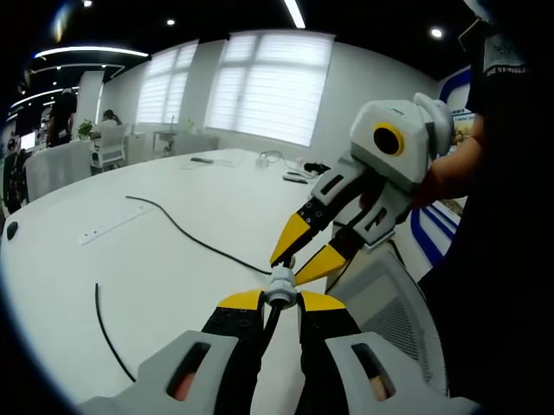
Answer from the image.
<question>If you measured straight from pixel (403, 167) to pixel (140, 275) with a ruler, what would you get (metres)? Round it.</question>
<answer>approx. 0.46 m</answer>
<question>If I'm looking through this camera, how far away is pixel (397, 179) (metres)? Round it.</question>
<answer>approx. 0.14 m</answer>
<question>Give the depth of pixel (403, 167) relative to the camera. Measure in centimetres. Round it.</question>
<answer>approx. 12 cm</answer>
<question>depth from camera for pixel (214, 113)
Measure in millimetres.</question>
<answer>approx. 2643 mm</answer>
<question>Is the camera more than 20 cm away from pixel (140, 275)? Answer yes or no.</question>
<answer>yes</answer>
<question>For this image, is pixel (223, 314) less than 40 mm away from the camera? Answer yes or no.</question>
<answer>no</answer>
